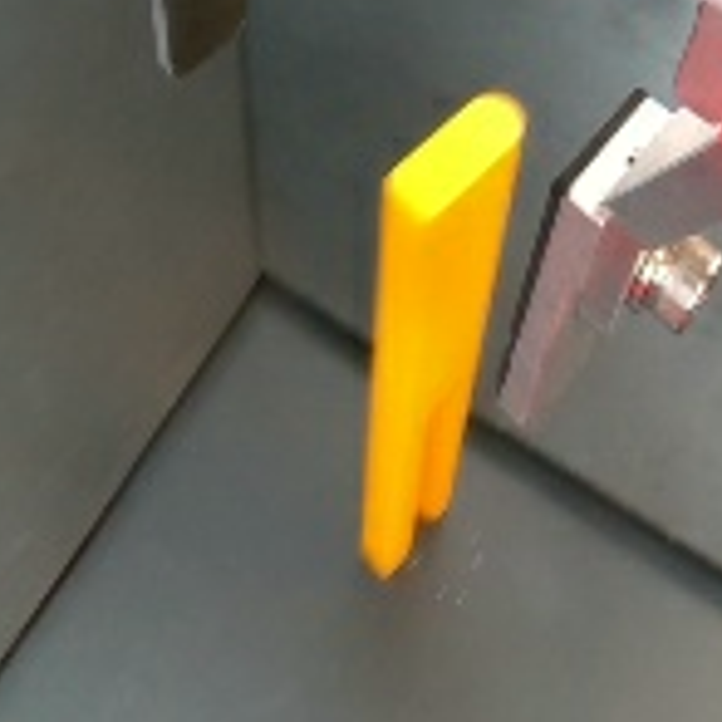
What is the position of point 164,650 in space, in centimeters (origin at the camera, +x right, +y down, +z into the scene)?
(-7.4, 8.2, 28.5)

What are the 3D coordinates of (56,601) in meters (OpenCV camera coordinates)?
(-0.118, 0.070, 0.291)

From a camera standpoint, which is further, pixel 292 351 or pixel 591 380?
pixel 292 351

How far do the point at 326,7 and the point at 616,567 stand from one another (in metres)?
0.214

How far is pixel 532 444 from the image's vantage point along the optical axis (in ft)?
1.050

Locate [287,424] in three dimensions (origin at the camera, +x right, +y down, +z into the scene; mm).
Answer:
(-32, 21, 332)

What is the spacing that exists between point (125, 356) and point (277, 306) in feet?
0.257

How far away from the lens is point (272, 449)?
32.6cm

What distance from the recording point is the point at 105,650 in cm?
28.4

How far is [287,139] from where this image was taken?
0.350 meters

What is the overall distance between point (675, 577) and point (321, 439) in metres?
0.145

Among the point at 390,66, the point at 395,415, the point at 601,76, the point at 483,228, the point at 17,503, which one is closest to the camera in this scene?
the point at 483,228

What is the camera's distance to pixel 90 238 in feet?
0.986

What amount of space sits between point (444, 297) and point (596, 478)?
13.4 cm

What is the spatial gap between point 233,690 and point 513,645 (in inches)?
4.12

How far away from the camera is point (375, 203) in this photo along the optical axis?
33.7 centimetres

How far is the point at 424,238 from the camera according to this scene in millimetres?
185

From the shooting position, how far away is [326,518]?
1.028 feet

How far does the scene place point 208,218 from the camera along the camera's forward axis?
1.110 feet

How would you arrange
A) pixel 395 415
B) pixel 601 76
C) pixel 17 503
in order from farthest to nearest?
1. pixel 601 76
2. pixel 17 503
3. pixel 395 415

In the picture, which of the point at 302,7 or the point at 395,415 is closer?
the point at 395,415

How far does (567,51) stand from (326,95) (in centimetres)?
10.3

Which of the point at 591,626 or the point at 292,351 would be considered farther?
the point at 292,351
